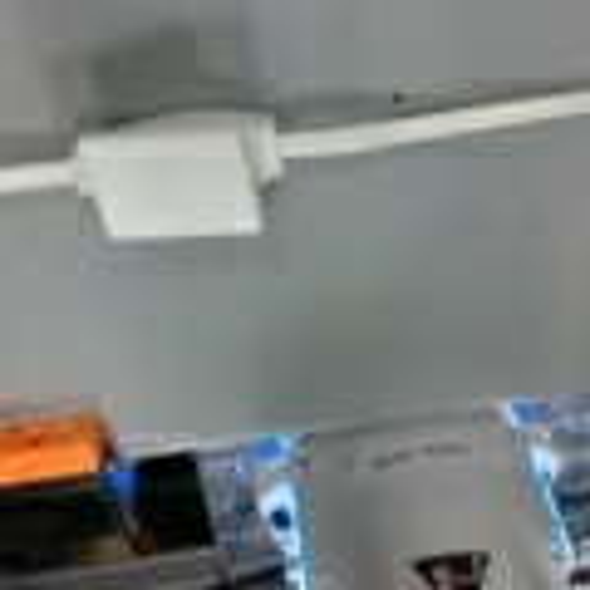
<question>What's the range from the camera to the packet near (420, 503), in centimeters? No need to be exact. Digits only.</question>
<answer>39</answer>
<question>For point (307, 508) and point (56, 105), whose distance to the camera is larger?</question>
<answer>point (307, 508)</answer>
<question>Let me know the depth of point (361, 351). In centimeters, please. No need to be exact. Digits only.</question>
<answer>27</answer>
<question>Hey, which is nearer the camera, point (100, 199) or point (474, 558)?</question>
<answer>point (100, 199)</answer>
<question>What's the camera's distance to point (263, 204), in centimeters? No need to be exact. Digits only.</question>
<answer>23</answer>
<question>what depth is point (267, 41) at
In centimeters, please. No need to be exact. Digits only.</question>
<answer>21</answer>
